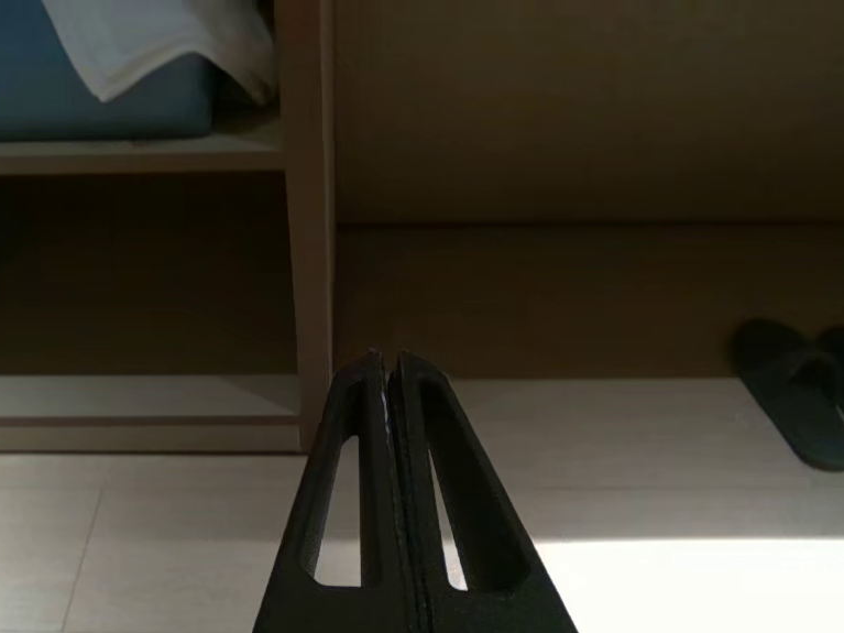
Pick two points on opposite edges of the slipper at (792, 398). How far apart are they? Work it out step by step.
Physical size ≈ 11.4 cm
Opposite edges: (769, 416), (836, 367)
Size in the image = √((836 − 769)² + (416 − 367)²) = 83 px
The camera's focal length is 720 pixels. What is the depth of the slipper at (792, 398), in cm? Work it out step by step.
Depth = focal length × physical size / size in the image = 720 × 11.4 / 83 = 98.9 cm
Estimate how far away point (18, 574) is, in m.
0.85
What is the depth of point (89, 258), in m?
1.14
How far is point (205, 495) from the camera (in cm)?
91.7
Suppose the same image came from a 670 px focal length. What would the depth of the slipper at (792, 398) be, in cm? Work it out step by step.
Depth = focal length × physical size / size in the image = 670 × 11.4 / 83 = 92.0 cm
